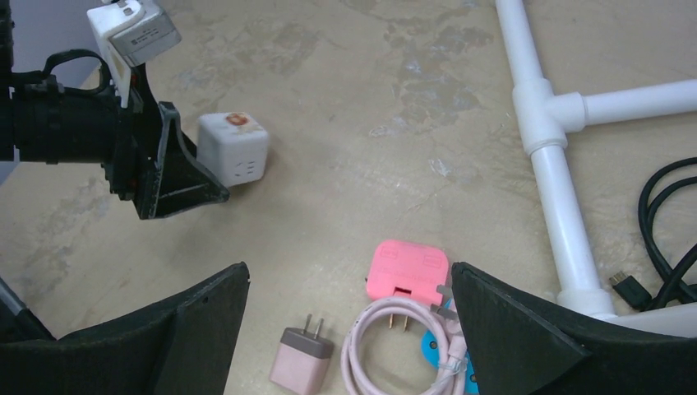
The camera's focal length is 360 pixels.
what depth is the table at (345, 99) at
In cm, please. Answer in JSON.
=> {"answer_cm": 41.1}
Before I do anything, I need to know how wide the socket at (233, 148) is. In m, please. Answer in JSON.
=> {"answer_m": 0.067}
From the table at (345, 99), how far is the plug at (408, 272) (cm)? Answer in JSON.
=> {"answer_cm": 21.7}
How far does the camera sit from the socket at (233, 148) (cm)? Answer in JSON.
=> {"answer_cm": 34.3}
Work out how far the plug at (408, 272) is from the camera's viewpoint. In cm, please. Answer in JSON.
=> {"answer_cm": 30.0}
